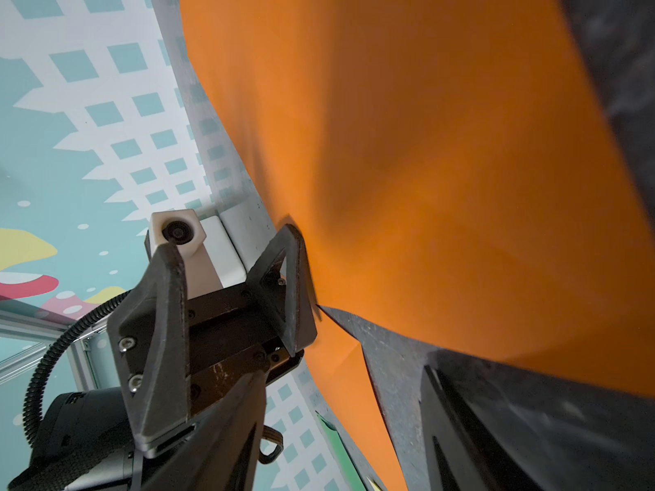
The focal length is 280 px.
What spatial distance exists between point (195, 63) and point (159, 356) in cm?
20.1

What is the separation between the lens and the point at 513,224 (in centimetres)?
4.9

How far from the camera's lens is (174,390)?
13.3cm

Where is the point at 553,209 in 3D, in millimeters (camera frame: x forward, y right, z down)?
(43, 37, -5)

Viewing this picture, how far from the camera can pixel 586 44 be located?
1.24 inches

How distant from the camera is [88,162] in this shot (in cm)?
39.6

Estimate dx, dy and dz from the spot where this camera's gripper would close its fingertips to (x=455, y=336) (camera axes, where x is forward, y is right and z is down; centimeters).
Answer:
(-1.9, 3.2, -2.4)

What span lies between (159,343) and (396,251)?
0.356 feet

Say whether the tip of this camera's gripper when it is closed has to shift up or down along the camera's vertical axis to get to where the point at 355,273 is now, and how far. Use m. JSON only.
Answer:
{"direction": "up", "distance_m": 0.037}

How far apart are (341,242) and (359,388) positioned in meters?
0.119

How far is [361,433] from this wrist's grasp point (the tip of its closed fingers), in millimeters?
191

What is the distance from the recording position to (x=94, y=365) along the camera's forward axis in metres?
0.709

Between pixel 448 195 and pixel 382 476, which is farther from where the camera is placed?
pixel 382 476

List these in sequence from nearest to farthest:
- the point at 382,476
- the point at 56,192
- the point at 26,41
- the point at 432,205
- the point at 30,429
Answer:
1. the point at 432,205
2. the point at 30,429
3. the point at 382,476
4. the point at 26,41
5. the point at 56,192

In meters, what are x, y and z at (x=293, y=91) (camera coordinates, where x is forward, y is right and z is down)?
(0.096, -0.012, -0.051)

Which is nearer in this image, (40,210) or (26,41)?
(26,41)

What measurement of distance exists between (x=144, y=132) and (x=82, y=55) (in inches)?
4.30

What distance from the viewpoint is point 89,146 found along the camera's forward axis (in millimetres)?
377

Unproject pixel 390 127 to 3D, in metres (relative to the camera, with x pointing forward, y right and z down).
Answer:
(0.065, 0.015, -0.026)

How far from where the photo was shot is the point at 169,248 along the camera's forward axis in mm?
127

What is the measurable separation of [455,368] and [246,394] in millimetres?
63

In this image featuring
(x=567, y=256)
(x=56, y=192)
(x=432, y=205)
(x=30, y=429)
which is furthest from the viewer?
(x=56, y=192)

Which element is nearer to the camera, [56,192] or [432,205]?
[432,205]

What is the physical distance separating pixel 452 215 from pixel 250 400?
73 mm

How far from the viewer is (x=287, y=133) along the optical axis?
0.116 m

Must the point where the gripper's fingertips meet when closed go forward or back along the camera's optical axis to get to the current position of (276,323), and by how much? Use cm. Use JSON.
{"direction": "forward", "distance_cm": 10.3}

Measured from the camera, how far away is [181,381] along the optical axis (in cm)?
13.4
